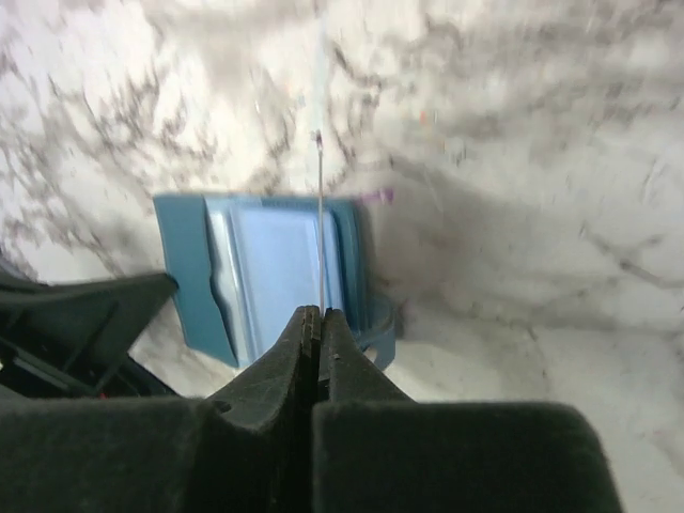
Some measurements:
Tell me if point x=348, y=219 is beyond 39 cm from the camera.
1. No
2. Yes
Answer: 1
Tell me which of point x=144, y=165 and point x=362, y=87 is more distant from the lens.
1. point x=362, y=87
2. point x=144, y=165
Answer: 2
What is the distance between point x=59, y=333 and point x=576, y=61, measured point to point?
1. 29 cm
2. 42 cm
3. 59 cm
Answer: 1
What's the distance between point x=619, y=75 and point x=144, y=165?
1. 26 cm
2. 14 cm
3. 7 cm
Answer: 1
